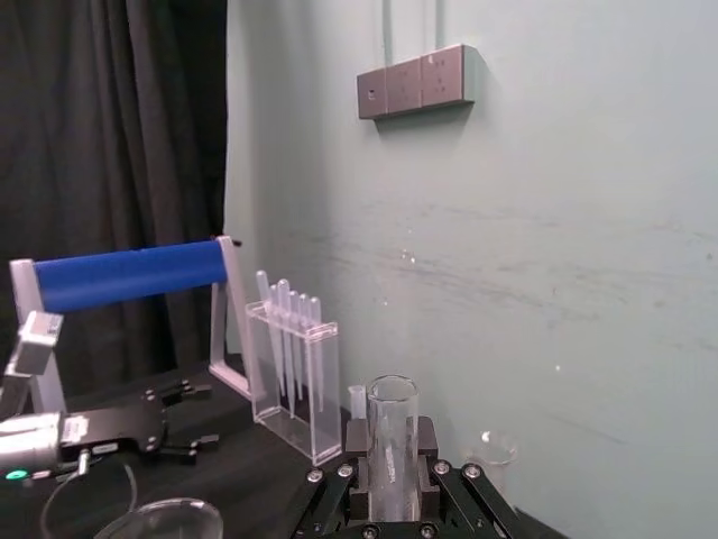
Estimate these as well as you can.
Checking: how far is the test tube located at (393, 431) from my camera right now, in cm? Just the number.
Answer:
14.7
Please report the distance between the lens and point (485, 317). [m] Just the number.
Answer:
0.806
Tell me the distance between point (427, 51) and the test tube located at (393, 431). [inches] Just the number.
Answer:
31.9
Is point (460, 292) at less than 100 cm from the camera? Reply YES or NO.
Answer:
YES.
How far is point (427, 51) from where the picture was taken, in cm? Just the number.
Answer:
80.3
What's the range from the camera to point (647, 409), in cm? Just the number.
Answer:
62.2
